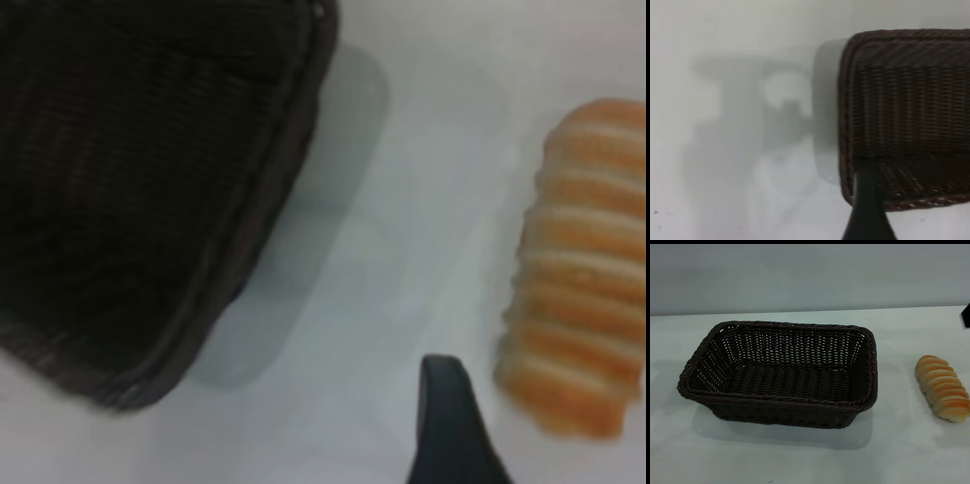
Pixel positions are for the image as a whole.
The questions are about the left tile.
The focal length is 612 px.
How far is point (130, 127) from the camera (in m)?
0.356
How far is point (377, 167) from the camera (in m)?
0.339
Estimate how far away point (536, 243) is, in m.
0.274
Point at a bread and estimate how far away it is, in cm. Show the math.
Location: (580, 272)
Edge pixels: (557, 434), (618, 99)
Span in pixels = √((618 − 557)² + (434 − 99)²) = 341 px
Real span ≈ 15.2 cm
Distance from the camera = focal length × real span ÷ span in pixels = 612 × 15.2 ÷ 341 = 27.3 cm
